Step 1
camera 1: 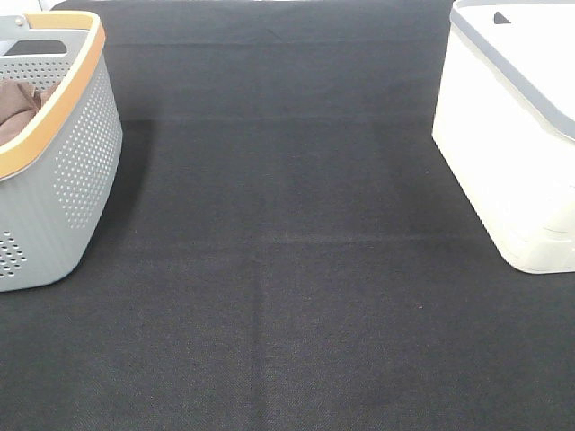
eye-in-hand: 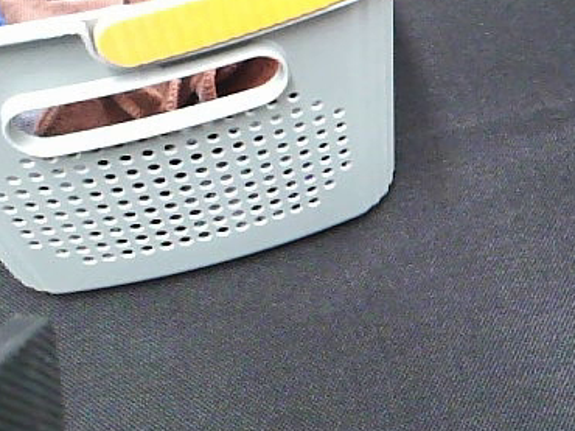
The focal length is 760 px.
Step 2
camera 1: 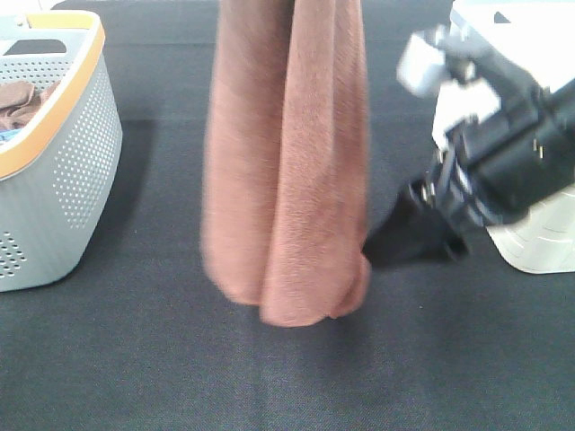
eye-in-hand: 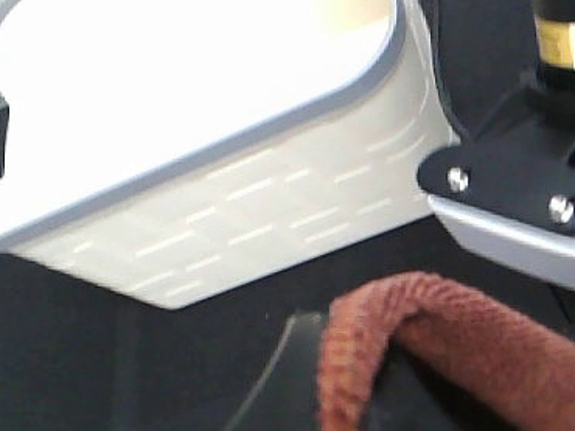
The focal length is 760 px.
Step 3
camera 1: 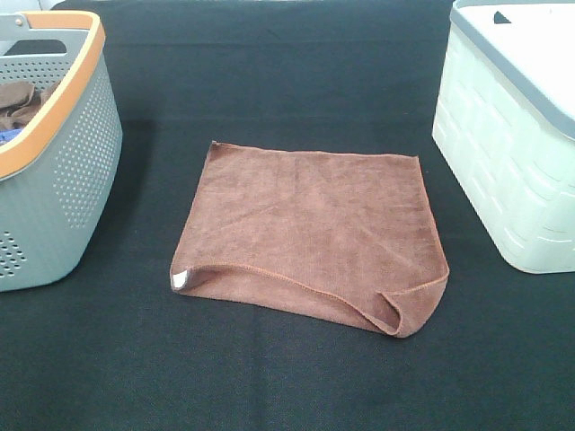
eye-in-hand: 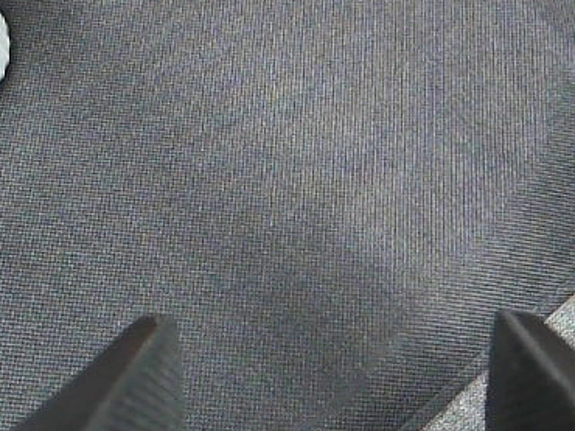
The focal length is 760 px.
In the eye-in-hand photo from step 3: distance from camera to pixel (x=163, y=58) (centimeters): 37.3
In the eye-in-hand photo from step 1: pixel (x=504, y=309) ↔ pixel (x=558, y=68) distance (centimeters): 18.8
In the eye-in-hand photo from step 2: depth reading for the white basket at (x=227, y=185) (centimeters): 53.2
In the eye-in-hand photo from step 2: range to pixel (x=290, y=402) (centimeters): 9.0
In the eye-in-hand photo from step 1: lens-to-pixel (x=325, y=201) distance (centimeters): 41.6
